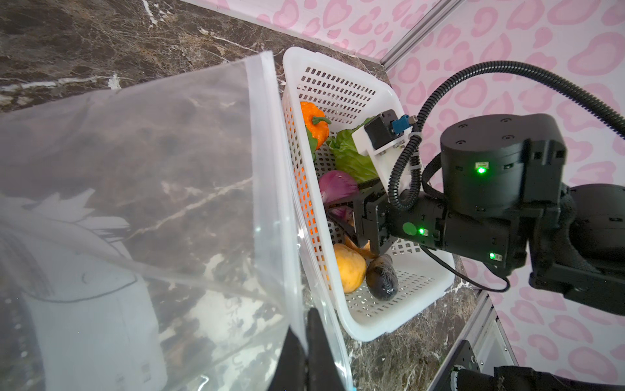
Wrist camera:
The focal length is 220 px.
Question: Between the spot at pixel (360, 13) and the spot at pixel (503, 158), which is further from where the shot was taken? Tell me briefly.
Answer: The spot at pixel (360, 13), by depth.

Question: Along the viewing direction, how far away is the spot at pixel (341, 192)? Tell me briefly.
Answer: 32.2 cm.

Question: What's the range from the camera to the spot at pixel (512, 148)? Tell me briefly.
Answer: Looks like 14.6 cm.

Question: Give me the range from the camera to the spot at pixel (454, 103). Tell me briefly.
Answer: Approximately 62.9 cm.

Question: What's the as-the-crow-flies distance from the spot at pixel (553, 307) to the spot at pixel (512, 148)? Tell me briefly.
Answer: Best guess: 69.0 cm.

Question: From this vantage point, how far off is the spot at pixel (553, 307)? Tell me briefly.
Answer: The camera is 54.5 cm from the spot at pixel (553, 307).

